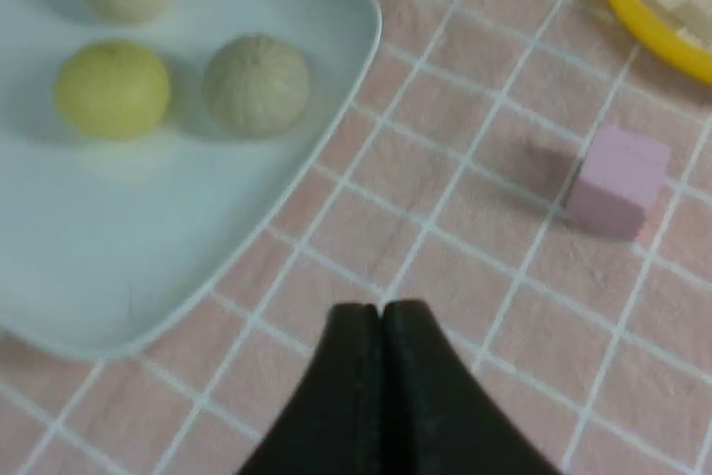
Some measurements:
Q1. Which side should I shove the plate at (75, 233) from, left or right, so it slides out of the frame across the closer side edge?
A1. right

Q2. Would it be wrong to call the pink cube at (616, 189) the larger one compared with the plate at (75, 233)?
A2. yes

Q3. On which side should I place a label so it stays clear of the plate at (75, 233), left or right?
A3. right

